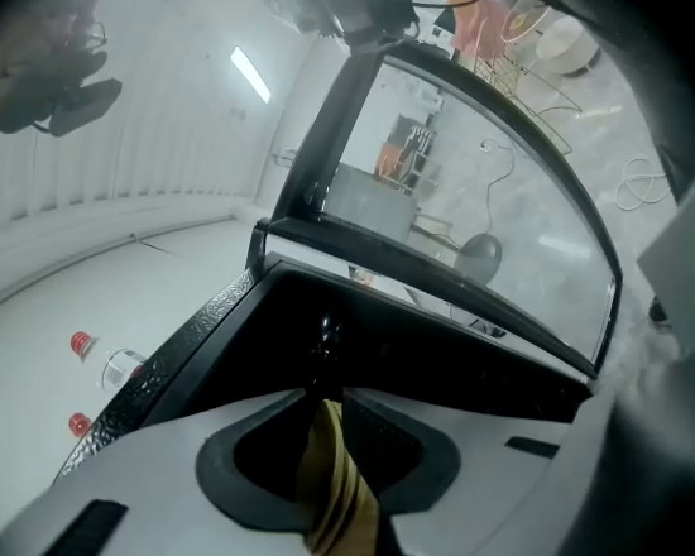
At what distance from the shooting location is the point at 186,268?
100.7 cm

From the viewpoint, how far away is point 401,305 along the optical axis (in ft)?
0.72

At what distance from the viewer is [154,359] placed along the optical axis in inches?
2.26

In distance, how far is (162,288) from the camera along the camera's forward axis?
0.75 metres

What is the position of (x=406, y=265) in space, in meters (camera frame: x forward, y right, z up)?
(0.201, 0.063, 0.013)

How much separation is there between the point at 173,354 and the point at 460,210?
32.2cm

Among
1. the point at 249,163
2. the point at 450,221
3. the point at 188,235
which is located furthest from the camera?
the point at 249,163

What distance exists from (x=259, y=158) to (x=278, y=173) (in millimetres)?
456

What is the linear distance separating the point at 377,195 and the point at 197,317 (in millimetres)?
222

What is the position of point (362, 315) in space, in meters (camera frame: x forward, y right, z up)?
(0.210, 0.017, -0.042)

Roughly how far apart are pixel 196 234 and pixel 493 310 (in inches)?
88.04

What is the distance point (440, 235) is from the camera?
0.781 ft

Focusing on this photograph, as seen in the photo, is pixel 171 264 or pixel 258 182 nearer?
pixel 171 264

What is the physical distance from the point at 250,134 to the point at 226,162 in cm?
65.2

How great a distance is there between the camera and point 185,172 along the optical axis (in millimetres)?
1604

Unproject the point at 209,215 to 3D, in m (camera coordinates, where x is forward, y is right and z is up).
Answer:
(2.017, -1.729, 0.837)

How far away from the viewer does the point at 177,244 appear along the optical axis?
123.2 centimetres

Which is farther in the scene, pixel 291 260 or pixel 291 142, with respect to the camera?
pixel 291 142

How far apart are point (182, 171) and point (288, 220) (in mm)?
2526

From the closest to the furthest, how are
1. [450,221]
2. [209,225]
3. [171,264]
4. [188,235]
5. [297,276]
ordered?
[297,276] → [450,221] → [171,264] → [188,235] → [209,225]

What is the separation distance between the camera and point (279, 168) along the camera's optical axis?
306.1 centimetres

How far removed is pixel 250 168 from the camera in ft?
9.56

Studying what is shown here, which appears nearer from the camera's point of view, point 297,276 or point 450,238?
point 297,276
